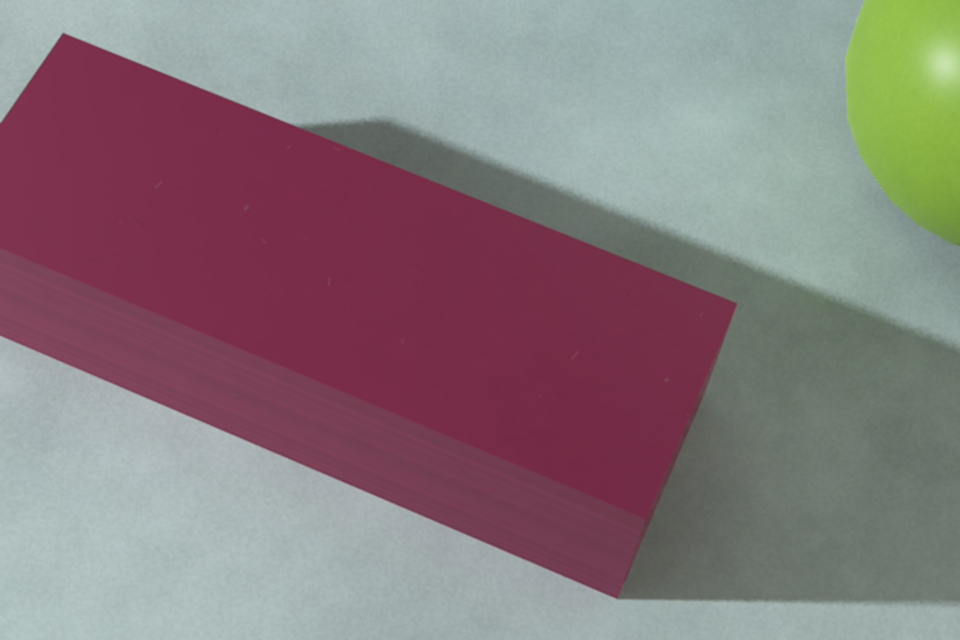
The range from the camera to the block near (348,312) is 14.0 inches.
The range from the camera to the point at (84,361) is 15.0 inches.
The range from the camera to the point at (345,253) is 14.2 inches.
